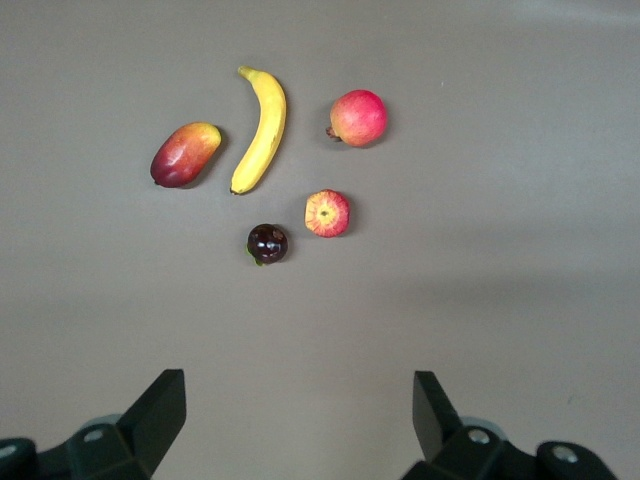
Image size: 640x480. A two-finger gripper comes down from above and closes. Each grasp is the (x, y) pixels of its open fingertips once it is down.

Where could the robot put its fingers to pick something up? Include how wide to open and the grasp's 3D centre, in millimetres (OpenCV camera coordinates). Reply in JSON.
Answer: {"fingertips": [[326, 119], [390, 120]], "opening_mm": 90, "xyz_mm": [50, -176, 547]}

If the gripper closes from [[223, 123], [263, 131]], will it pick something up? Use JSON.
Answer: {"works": false, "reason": "finger_hits_object"}

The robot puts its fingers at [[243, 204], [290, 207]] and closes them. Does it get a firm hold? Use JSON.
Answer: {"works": false, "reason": "misses"}

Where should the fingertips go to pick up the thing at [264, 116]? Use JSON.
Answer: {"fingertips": [[253, 132], [290, 134]]}

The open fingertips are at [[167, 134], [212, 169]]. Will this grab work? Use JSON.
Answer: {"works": true}

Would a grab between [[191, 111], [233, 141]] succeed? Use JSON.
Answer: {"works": false, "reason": "slips"}

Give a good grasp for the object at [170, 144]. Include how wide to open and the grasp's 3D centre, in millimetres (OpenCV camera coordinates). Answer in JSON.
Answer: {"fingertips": [[167, 134], [210, 172]], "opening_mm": 87, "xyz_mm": [-204, -138, 588]}

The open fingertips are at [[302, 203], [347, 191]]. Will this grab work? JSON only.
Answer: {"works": true}

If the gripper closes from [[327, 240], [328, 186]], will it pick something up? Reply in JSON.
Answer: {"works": true}

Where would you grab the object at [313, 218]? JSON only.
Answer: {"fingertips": [[314, 187], [341, 239]]}

